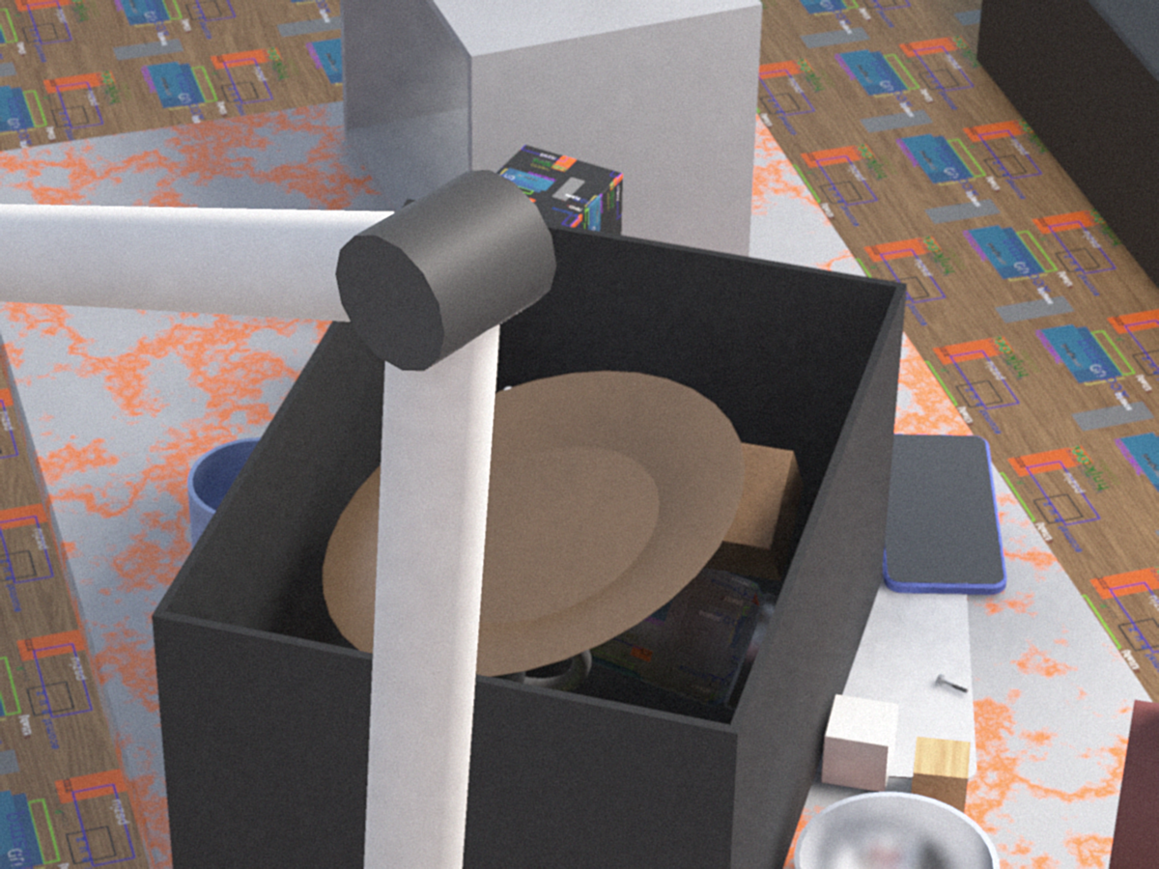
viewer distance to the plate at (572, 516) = 1.8m
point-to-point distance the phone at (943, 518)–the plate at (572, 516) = 0.4m
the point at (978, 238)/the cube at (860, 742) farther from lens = the point at (978, 238)
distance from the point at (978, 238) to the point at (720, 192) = 1.4m
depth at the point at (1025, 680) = 2.0m
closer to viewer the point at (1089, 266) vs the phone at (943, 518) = the phone at (943, 518)
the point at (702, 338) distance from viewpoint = 2.0m
